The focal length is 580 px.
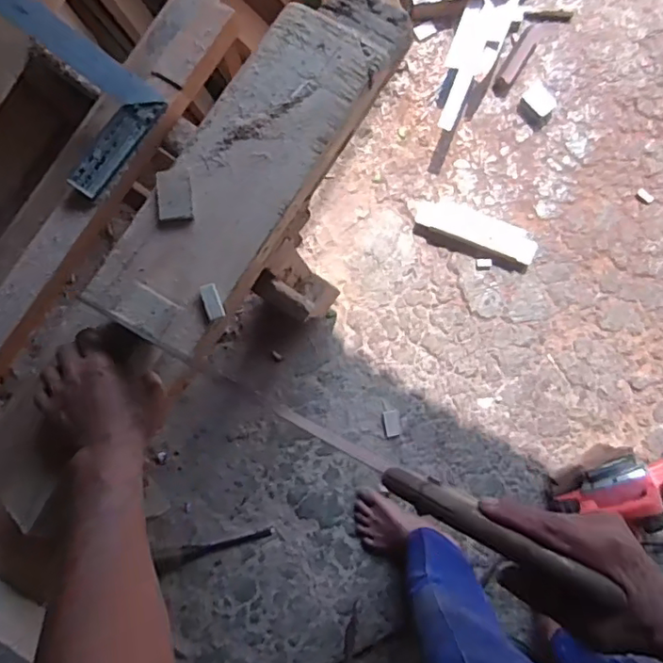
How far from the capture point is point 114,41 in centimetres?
106.1

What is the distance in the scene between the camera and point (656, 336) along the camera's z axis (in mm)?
1269

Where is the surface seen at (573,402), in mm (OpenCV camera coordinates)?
(539, 158, 1265)

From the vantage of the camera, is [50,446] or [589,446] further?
[589,446]

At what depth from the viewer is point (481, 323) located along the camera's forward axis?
130.2 cm

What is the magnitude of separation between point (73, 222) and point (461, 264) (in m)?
0.856

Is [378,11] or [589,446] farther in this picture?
[589,446]

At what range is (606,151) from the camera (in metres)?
1.323

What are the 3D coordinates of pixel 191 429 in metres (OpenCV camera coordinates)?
(-0.304, 0.213, 1.288)

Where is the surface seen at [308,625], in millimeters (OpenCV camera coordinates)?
(-47, 616, 1243)

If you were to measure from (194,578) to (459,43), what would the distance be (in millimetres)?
1338

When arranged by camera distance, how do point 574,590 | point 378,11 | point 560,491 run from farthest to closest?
point 560,491 > point 378,11 > point 574,590

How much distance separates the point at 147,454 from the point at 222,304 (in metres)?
0.759

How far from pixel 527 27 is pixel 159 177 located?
1.121 meters

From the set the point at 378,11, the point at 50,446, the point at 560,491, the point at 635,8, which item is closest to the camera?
the point at 50,446

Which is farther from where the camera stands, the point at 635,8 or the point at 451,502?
the point at 635,8

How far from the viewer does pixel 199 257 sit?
2.074 ft

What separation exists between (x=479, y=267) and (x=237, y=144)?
2.659ft

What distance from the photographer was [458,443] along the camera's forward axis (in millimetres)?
1276

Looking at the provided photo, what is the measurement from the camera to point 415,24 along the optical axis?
1370 millimetres

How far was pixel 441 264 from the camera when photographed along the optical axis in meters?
1.314

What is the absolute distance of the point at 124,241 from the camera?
64.0 cm

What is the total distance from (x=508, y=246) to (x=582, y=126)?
0.359 m
